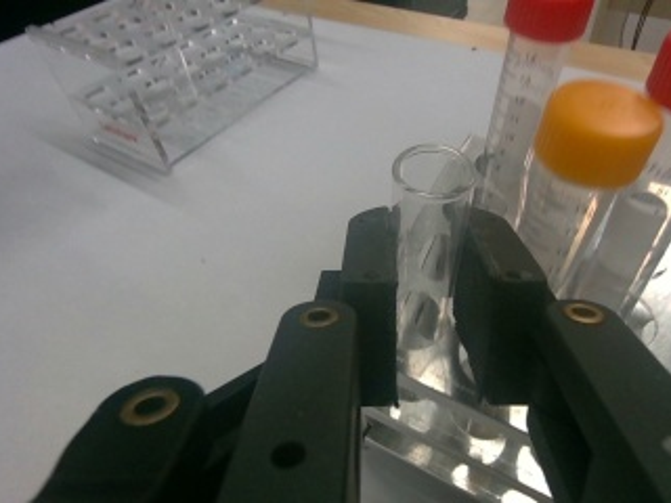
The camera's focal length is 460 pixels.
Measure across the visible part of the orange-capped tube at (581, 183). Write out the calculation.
Physical size ≈ 1.7 cm
Edges: (533, 158), (612, 200)
Size in pixels = √((612 − 533)² + (200 − 158)²) = 89 px
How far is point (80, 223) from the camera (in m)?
0.254
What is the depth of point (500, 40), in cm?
44.0
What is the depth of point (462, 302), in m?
0.093
